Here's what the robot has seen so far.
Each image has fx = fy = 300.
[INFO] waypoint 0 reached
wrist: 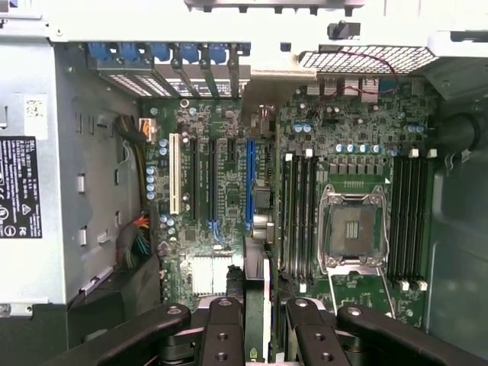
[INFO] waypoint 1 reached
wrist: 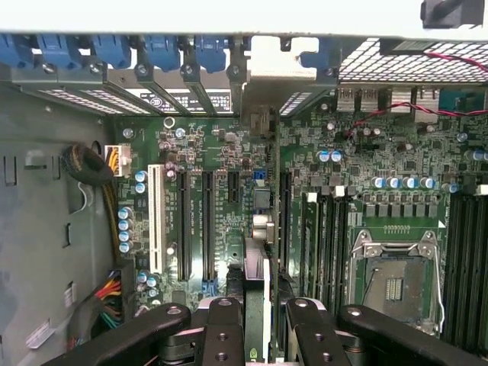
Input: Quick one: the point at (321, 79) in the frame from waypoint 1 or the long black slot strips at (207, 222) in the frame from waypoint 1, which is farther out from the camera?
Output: The long black slot strips at (207, 222) in the frame from waypoint 1
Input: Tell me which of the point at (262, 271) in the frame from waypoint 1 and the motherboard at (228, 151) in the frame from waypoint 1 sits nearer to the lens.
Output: The point at (262, 271) in the frame from waypoint 1
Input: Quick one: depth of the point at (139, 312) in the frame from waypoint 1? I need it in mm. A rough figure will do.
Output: About 248 mm
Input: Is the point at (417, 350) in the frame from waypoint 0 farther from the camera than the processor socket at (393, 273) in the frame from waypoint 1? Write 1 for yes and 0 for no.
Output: 0
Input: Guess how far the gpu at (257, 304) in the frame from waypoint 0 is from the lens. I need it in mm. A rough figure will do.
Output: About 128 mm
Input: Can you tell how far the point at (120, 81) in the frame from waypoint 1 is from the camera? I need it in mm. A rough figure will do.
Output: About 141 mm
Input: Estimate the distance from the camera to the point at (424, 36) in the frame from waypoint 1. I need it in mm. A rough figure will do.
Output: About 91 mm
